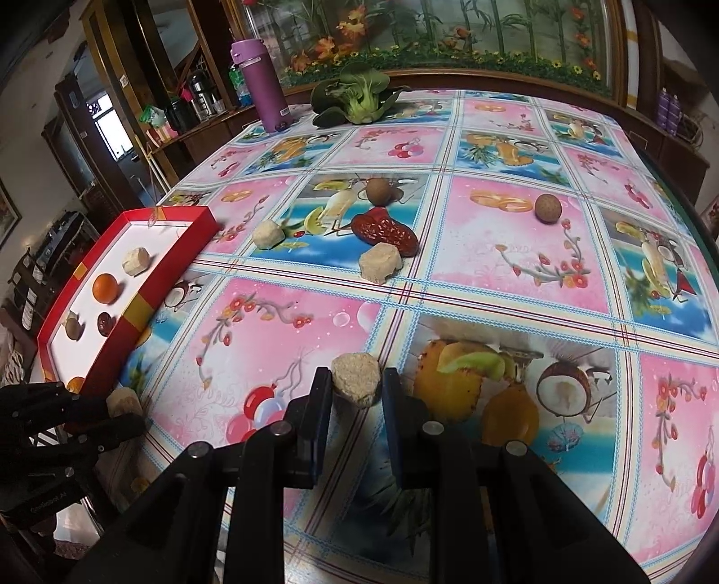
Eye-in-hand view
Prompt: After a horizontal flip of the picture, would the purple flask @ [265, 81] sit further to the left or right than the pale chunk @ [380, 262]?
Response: right

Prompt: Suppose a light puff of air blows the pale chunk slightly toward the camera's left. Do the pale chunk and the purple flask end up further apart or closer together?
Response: closer together

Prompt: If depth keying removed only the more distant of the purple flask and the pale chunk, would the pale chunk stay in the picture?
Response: yes

